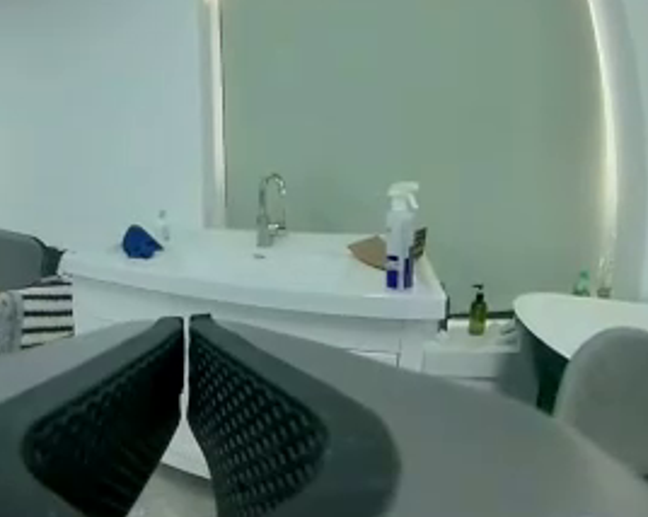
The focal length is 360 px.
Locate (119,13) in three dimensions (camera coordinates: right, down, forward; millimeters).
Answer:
(-878, -1095, 1188)

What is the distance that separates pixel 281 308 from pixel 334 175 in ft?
2.45

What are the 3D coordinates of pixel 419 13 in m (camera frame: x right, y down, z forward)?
(0.440, -0.906, 1.256)

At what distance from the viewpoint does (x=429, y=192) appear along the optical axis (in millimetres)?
1428

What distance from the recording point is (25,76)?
4.320 feet

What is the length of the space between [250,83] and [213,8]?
1.320 ft

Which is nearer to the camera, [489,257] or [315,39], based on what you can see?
[315,39]

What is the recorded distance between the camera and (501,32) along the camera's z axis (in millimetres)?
1254

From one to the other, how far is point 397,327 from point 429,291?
10.1cm

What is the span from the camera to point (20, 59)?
1.30m

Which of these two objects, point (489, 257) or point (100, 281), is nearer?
point (100, 281)

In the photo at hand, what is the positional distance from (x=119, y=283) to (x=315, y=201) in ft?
2.72

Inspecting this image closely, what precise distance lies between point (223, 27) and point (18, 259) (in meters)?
1.59

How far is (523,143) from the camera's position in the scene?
135.7cm

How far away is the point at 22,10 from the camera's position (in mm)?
1221

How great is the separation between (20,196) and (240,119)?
4.308 feet

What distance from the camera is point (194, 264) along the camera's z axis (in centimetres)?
111.2

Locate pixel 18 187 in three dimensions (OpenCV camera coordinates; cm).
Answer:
(-162.2, -28.6, 147.0)

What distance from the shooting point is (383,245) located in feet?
4.02

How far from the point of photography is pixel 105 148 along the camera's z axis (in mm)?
1346

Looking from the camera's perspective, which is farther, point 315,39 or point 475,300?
point 475,300
